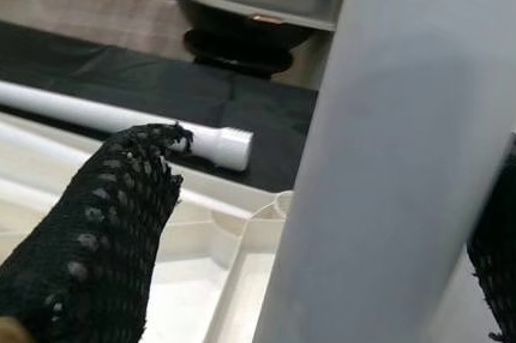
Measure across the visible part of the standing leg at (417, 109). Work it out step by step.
Real size ≈ 2.9 cm
Edge pixels: (325, 71), (507, 146)
Apparent size = √((507 − 325)² + (146 − 71)²) = 197 px
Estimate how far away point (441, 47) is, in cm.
6.3
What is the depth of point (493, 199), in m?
0.079
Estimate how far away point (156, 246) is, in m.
0.085
